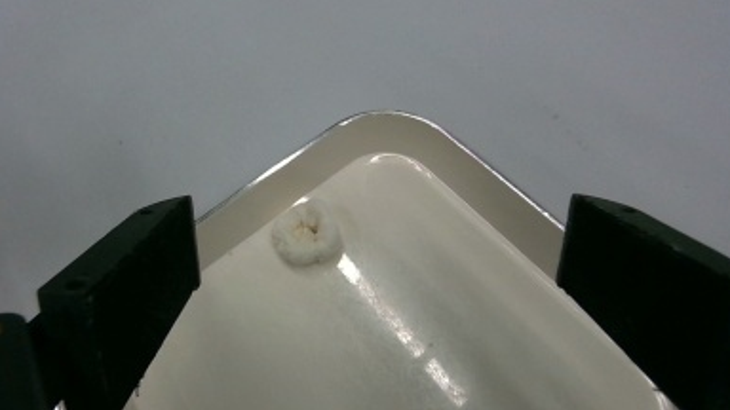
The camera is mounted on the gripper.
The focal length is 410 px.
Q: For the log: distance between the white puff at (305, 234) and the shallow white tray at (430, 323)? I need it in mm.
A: 51 mm
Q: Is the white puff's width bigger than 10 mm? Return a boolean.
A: true
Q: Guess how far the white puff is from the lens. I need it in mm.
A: 144 mm
